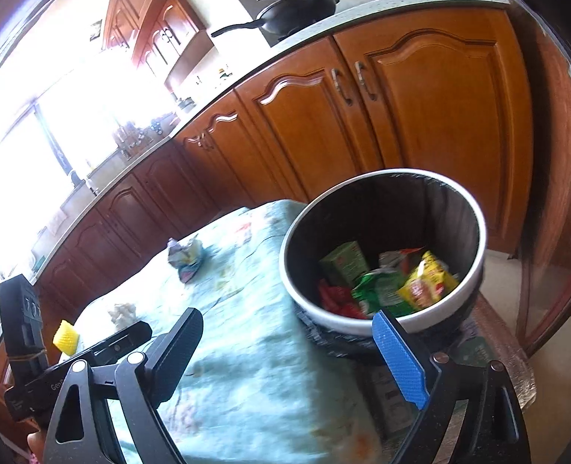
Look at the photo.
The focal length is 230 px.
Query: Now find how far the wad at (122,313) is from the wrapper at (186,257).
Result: Roughly 16.2 cm in a straight line.
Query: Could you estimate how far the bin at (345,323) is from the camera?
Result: Its depth is about 14.1 cm.
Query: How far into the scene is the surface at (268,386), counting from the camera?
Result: That's 15.1 cm.
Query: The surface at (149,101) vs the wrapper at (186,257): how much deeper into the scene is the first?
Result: Roughly 129.7 cm farther from the camera.
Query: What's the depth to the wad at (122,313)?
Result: I'd say 30.1 cm.
